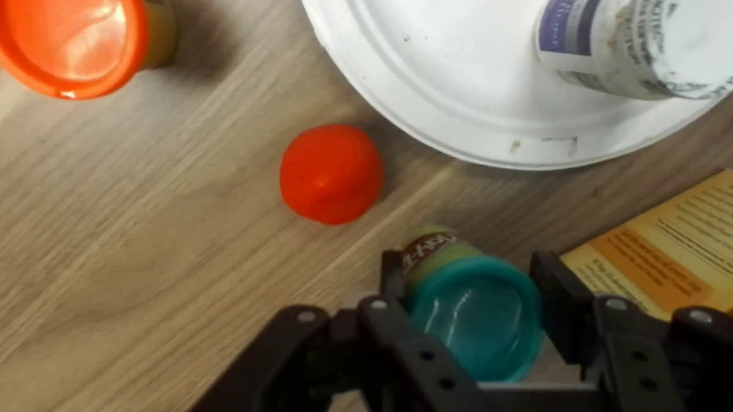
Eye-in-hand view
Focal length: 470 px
Checking: how far is pixel (41,348) from my camera right now in meters?
about 0.262 metres

camera to the teal-lidded tub seen at (477,328) distance pls
Measure in meters.
about 0.152 metres

depth check: pixel (665,83) beyond pixel (404,131)? Yes or no?
no

What distance separates pixel (723,89) from the camera in meters?
about 0.133 metres

Pixel (665,83) is how far from the teal-lidded tub seen at (477,328) in meters?
about 0.092 metres

